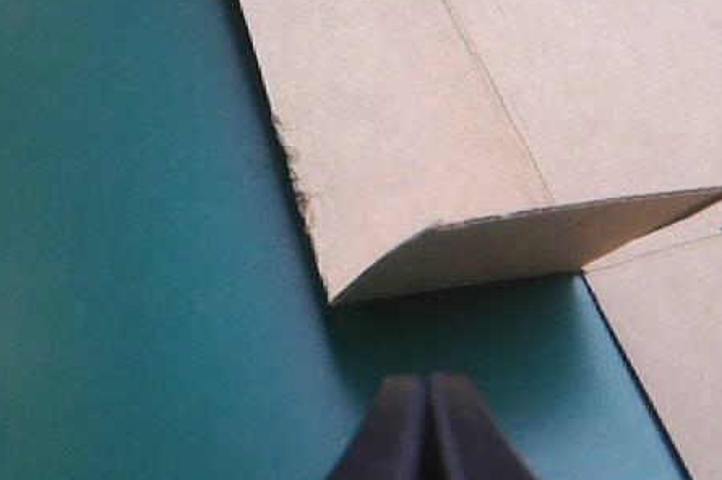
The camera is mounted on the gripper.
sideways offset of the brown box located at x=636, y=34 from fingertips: right by 9 cm
